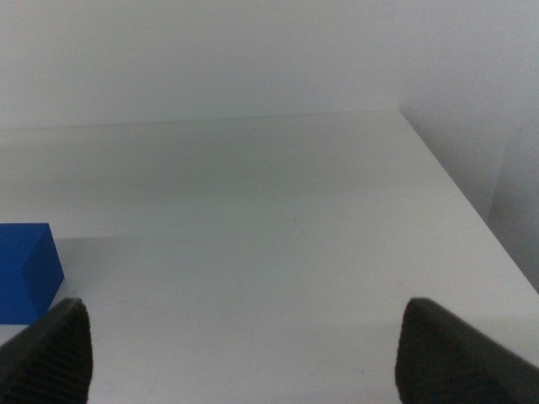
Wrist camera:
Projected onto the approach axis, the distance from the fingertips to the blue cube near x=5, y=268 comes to 0.179 m.
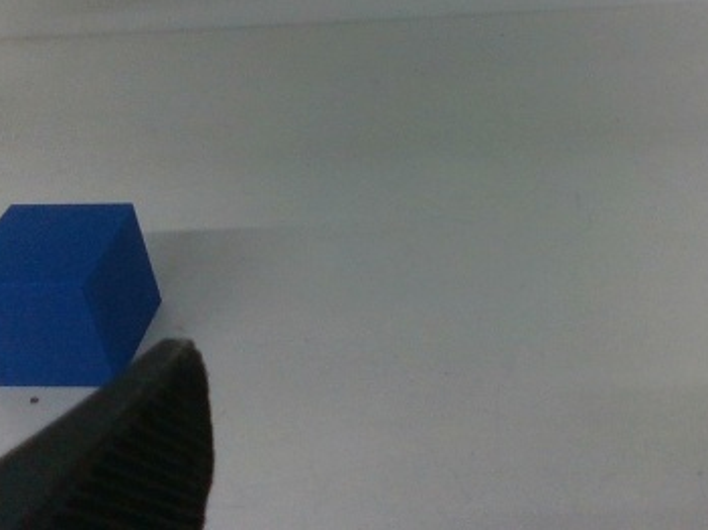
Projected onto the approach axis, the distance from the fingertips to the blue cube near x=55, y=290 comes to 0.179 m.
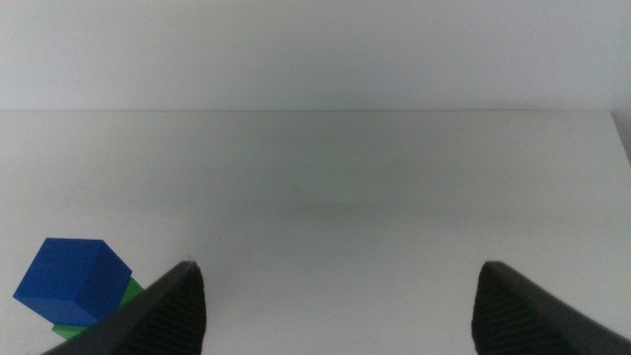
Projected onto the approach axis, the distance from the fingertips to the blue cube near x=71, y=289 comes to 0.160 m.
